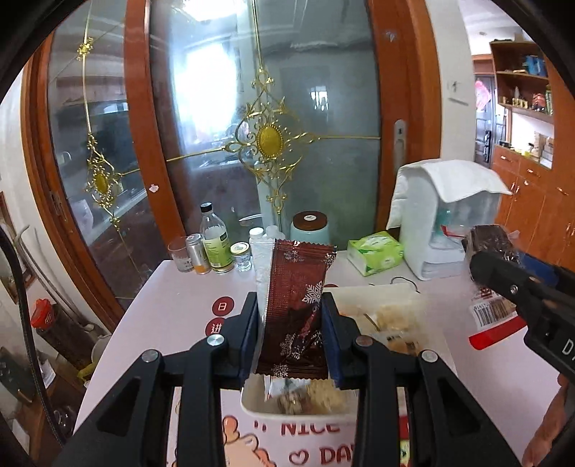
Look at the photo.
Estimate how far from the lens pixel (384, 330) is. I need it in centimetres. Roughly is fine.

approx. 34 cm

Distance, pixel (277, 58) to the brown snowflake wrapper at (297, 309) (centimetres)? Roughly is fine.

approx. 57 cm

Estimate how far from the lens the brown snowflake wrapper at (297, 309) is. I need it in centimetres. Roughly is fine.

approx. 10 cm

I wonder if pixel (352, 363) is further away from the camera than pixel (277, 58). (Y/N)

N

Report the depth value at pixel (211, 134). I need it in centimetres. Roughly is fine.

approx. 51 cm

